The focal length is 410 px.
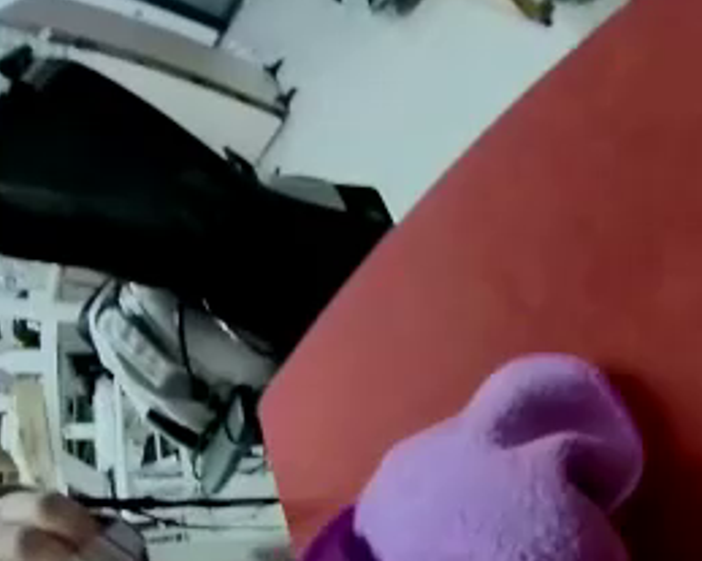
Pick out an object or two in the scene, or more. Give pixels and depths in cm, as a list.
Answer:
- bunched cloth (486, 535): 6.7 cm

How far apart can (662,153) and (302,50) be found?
3099 millimetres

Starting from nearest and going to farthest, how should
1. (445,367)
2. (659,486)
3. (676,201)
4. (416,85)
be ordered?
(659,486) → (676,201) → (445,367) → (416,85)

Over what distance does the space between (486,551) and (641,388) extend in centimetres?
10.0

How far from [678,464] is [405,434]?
14.5 cm

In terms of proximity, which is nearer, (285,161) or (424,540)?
(424,540)

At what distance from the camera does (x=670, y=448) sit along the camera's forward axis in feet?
0.340

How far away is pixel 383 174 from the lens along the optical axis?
1644 millimetres

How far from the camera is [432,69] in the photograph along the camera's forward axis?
160.3 centimetres

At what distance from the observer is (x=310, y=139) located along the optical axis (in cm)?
227.2

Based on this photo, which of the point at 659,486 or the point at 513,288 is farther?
the point at 513,288

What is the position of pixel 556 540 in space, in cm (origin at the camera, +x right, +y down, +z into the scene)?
(3.8, 5.0, 6.1)

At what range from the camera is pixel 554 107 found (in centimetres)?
19.1

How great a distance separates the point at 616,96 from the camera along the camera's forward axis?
164mm

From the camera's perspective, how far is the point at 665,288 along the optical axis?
124 mm

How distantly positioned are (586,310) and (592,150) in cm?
7.6

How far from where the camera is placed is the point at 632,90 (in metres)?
0.157

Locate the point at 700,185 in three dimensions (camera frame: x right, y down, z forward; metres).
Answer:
(0.126, -0.046, 0.123)
